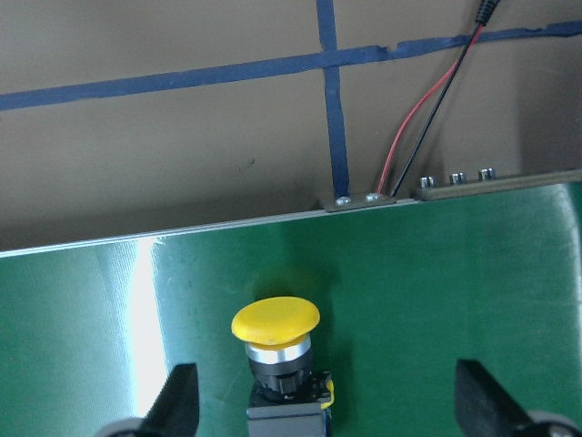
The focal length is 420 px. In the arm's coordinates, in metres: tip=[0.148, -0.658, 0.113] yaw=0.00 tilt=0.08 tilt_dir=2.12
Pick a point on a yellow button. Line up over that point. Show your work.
Yellow button: pixel (275, 320)
Spot straight below the gripper: (321, 329)
Offset right in the image: about -0.021 m
Offset up in the image: about 0.010 m
Image right, in the arm's axes = (cos(yaw), sin(yaw)) = (cos(0.00), sin(0.00)) = (1.000, 0.000)
Image up, in the arm's axes = (-sin(yaw), cos(yaw)) = (0.000, 1.000)
Move = offset right * image right + offset up * image up = -0.021 * (1.000, 0.000) + 0.010 * (0.000, 1.000) = (-0.021, 0.010) m
Target = tip + move = (0.148, -0.658) + (-0.021, 0.010) = (0.127, -0.648) m
Distance to move = sqrt((-0.021)^2 + 0.010^2) = 0.023 m
Lined up before the move (within 0.02 m)? 0.023 >= 0.02, so no
